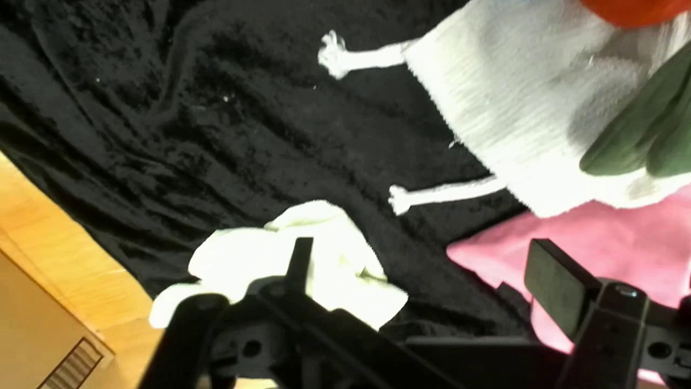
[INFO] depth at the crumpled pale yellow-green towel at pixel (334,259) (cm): 35.0
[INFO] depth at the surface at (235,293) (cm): 35.9
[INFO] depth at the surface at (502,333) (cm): 38.8
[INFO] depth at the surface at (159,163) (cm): 36.1
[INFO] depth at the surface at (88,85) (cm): 33.4
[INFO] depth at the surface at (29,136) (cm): 36.3
